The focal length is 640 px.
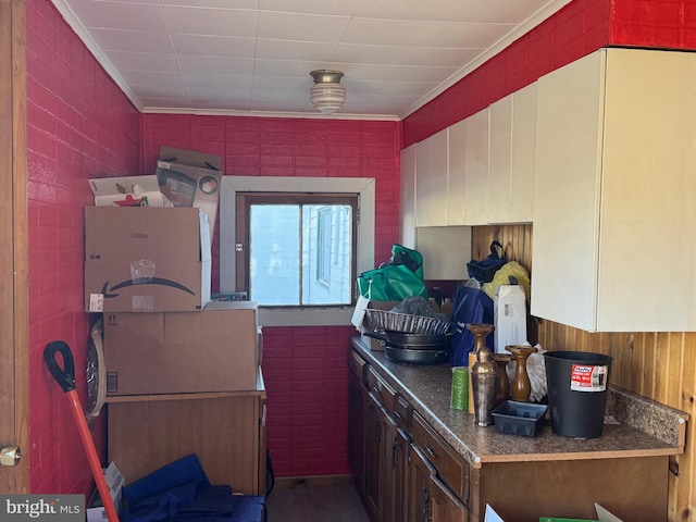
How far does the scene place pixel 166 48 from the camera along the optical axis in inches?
109

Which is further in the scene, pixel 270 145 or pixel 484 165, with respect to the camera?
pixel 270 145

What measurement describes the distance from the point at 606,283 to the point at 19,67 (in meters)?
1.78

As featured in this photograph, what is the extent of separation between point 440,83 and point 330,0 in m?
1.29

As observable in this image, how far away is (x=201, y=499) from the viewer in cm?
279

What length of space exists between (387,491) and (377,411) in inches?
15.9

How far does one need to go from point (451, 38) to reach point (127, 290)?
1.69m

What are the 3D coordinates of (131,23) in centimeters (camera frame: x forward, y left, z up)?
(242, 83, 91)

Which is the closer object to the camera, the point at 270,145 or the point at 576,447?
the point at 576,447

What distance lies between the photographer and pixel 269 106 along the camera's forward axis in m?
3.93

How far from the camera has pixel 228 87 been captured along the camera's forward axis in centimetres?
347

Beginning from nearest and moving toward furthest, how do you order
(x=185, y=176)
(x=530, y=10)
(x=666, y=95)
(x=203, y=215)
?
(x=666, y=95) → (x=530, y=10) → (x=203, y=215) → (x=185, y=176)

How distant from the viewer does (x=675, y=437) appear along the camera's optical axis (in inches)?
75.9

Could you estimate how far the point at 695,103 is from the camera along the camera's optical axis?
6.06 ft

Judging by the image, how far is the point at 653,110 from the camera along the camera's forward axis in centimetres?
184

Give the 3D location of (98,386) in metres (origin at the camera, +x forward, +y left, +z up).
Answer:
(2.60, 1.02, -0.51)

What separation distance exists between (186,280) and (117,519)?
95 cm

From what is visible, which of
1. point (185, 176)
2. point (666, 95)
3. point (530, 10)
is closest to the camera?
point (666, 95)

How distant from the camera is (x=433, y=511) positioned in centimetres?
232

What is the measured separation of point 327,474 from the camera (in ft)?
14.0

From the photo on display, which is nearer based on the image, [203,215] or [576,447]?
[576,447]

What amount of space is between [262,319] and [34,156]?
2337mm

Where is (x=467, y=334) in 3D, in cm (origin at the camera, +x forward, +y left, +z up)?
(301, -56, -35)
